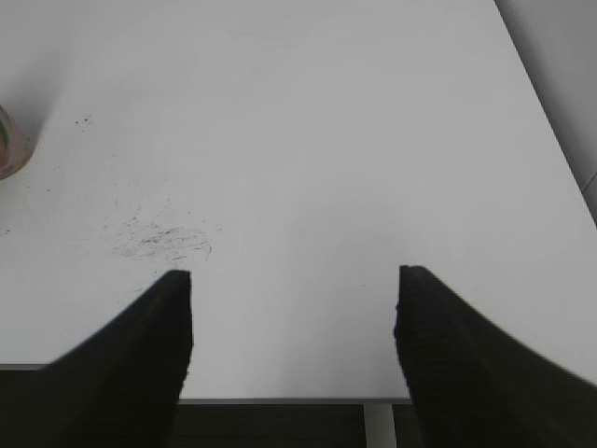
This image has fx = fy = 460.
Operator: Does reaching the bottle mean moving the hand left or right?
A. left
B. right
Robot: A
Operator: Depth estimate for the bottle, please.
A. 67.8 centimeters
B. 43.2 centimeters
C. 17.6 centimeters
D. 27.6 centimeters
Robot: B
